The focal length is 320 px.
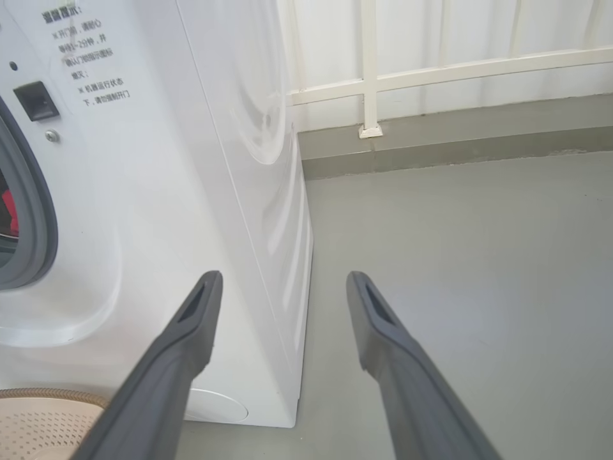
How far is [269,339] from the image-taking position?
0.993 feet

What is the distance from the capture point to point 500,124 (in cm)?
92.0

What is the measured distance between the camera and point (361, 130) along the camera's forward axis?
3.234ft

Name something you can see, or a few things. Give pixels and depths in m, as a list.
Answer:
- grey rubber seal [35,210]: 0.220 m
- white railing [371,77]: 0.868 m

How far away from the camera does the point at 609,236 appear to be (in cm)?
62.8

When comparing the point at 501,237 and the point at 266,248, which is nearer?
the point at 266,248

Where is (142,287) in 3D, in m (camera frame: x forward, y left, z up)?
(0.236, 0.130, -0.046)

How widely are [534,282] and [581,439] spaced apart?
0.258 meters

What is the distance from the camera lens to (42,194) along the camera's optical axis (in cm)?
21.5

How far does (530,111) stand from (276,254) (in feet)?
3.243

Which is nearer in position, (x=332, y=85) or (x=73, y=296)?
(x=73, y=296)

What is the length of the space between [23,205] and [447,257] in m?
0.656

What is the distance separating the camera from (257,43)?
1.044 feet

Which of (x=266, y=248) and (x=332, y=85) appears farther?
(x=332, y=85)

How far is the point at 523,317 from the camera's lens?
1.697 feet

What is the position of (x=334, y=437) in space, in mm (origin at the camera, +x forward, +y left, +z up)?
(402, -36, -267)

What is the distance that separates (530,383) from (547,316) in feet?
0.426

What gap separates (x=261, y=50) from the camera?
339 millimetres
